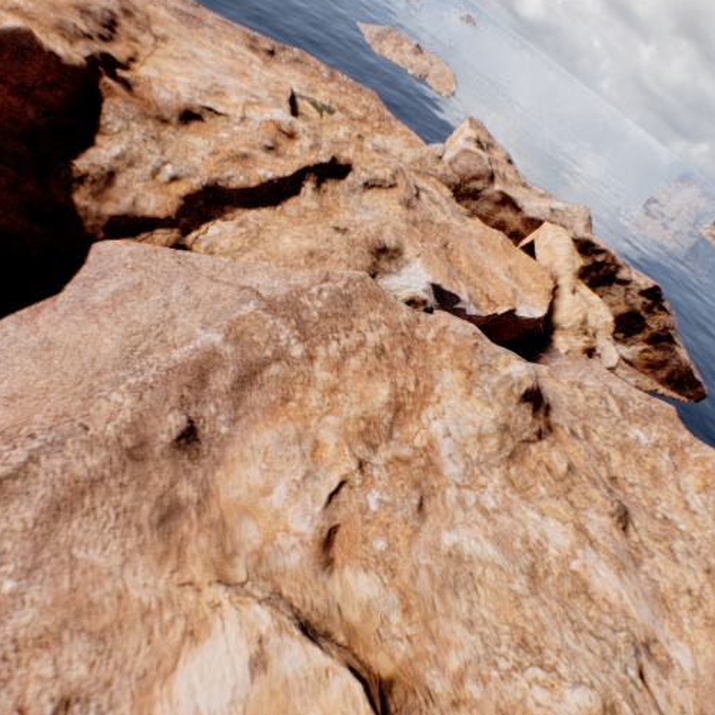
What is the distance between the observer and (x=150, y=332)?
18803mm

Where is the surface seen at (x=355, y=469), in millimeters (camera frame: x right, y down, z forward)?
(-31, 4679, 19349)

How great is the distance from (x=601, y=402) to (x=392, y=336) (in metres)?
20.8

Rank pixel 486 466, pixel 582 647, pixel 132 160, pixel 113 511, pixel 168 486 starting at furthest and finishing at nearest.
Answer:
pixel 132 160 → pixel 486 466 → pixel 582 647 → pixel 168 486 → pixel 113 511

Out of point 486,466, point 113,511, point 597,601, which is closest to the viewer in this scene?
point 113,511

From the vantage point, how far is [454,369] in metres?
26.3

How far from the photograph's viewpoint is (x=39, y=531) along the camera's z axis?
40.4ft

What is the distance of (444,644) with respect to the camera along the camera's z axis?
52.2 feet

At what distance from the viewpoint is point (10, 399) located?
15.6 m

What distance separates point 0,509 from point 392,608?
39.9 ft

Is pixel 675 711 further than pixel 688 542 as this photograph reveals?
No

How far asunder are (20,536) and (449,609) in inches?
550

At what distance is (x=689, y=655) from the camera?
20478 millimetres

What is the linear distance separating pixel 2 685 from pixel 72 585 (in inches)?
83.7

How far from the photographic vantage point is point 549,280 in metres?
45.7

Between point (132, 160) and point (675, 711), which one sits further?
point (132, 160)

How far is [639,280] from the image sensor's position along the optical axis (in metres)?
61.4

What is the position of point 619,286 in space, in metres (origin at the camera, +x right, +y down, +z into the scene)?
(36.25, -9.83, 61.41)

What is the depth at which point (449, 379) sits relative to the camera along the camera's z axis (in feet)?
84.5

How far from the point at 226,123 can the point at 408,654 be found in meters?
34.1

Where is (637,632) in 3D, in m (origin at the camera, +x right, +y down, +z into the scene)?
(12.18, 11.90, 19.69)

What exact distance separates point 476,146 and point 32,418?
60339mm

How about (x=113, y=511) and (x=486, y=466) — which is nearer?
(x=113, y=511)
